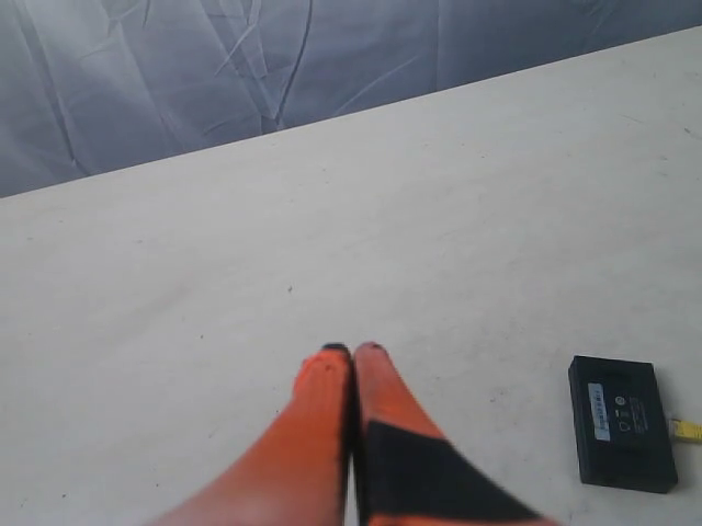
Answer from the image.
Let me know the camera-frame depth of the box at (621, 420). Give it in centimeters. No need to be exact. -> 36 centimeters
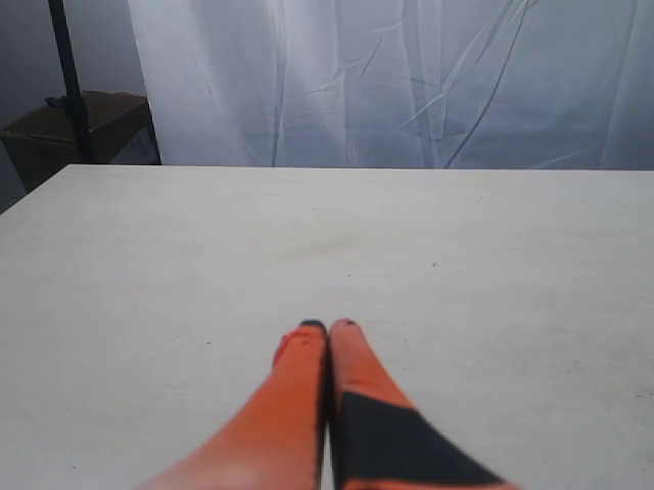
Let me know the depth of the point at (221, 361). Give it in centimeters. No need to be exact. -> 38 centimeters
